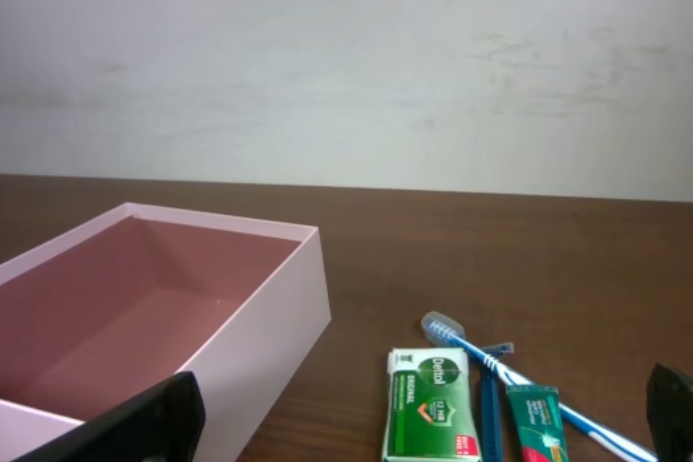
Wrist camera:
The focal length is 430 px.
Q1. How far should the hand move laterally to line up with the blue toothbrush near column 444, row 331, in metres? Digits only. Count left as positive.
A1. -0.026

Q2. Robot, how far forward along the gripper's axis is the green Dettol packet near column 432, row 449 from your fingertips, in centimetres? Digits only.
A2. 9.5

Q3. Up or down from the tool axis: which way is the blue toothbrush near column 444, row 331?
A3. down

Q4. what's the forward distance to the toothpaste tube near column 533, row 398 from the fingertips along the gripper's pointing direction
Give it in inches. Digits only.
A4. 5.5

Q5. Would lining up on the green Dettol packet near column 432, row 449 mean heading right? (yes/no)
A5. yes

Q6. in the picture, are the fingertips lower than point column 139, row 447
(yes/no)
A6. no

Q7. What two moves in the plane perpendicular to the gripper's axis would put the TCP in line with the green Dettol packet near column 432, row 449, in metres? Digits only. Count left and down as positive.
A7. [-0.012, 0.133]

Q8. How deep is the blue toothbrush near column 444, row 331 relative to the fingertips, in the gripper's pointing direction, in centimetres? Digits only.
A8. 20.2

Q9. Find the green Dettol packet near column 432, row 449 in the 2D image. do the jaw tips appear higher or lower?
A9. higher

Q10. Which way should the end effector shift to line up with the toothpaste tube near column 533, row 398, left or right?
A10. right

